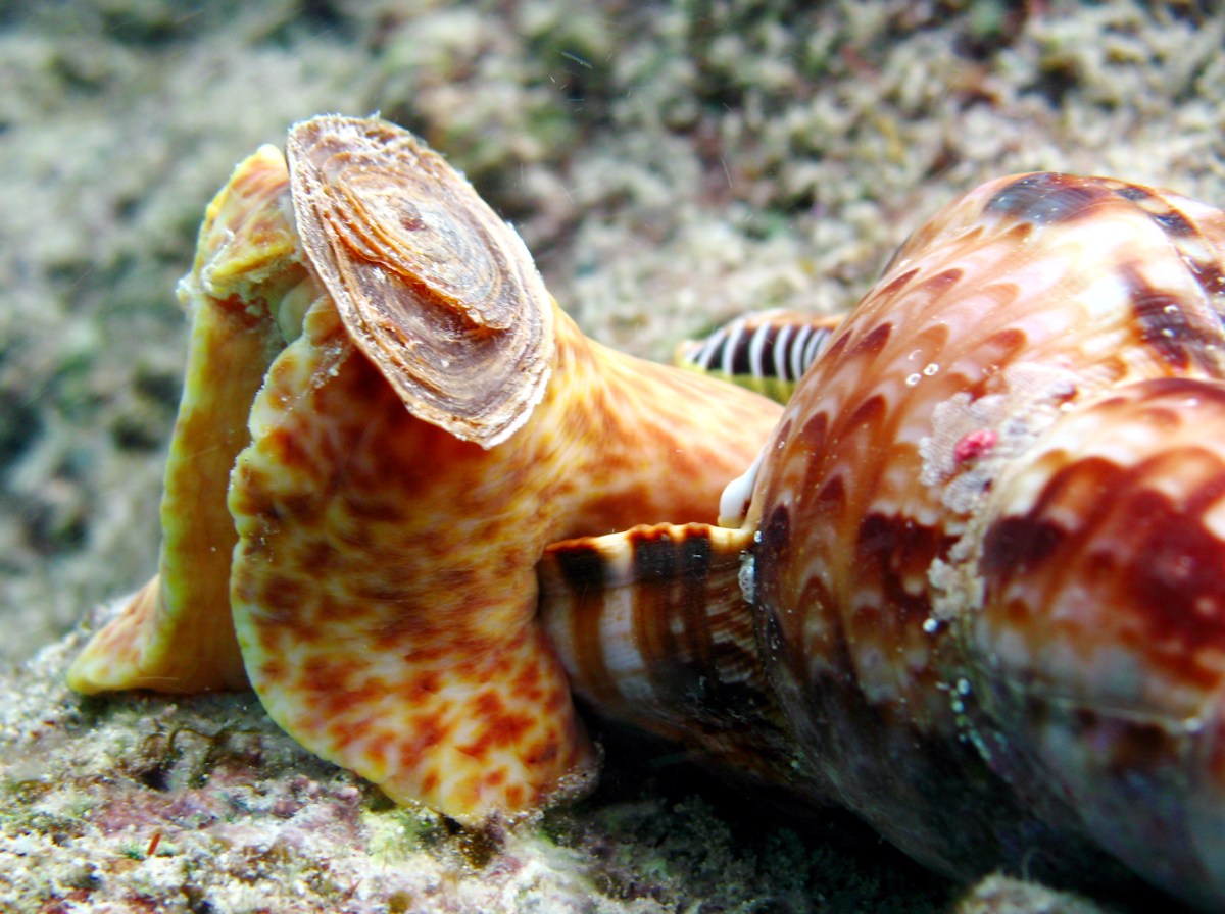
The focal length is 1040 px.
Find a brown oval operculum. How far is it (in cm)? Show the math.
Location: (422, 275)
Edge pixels: (316, 118), (522, 422)
Apparent span = sqrt((522 - 316)^2 + (422 - 118)^2) = 367 px
Real span: about 7.0 cm
Depth = focal length * real span / apparent span = 1040 * 7.0 / 367 = 19.8 cm
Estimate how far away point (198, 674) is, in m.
0.236
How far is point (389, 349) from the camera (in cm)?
18.7
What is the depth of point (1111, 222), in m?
0.179
